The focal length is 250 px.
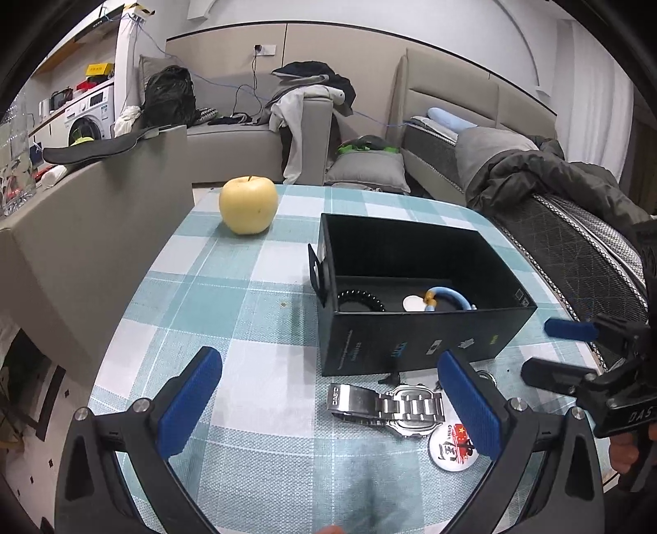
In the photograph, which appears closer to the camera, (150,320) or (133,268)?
(150,320)

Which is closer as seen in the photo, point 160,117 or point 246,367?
point 246,367

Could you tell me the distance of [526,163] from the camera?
51.5cm

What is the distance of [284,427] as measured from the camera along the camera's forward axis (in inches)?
5.77

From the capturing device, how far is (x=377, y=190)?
132.6cm

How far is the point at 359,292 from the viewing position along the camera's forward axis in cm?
23.8

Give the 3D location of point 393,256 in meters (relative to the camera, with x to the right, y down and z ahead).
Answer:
(0.067, -0.025, 0.252)

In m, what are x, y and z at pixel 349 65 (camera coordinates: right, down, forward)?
(0.154, -1.564, 1.341)

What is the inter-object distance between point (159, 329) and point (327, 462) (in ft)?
0.578

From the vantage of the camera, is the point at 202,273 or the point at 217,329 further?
the point at 202,273

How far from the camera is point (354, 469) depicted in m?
0.128

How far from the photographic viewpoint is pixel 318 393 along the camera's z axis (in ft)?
0.556

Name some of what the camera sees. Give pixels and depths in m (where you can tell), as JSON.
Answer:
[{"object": "silver watch", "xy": [393, 406], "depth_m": 0.149}, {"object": "dark coat", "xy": [554, 180]}, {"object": "yellow apple", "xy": [248, 205], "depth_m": 0.269}, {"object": "open black box", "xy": [411, 345], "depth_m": 0.161}, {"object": "round badge", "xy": [452, 445], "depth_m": 0.135}]

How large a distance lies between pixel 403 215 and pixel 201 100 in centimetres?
175.8

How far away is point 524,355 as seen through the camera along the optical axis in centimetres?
20.5

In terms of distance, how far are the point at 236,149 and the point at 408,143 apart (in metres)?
1.106

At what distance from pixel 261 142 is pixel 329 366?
124.3cm

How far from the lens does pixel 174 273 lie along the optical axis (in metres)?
0.243
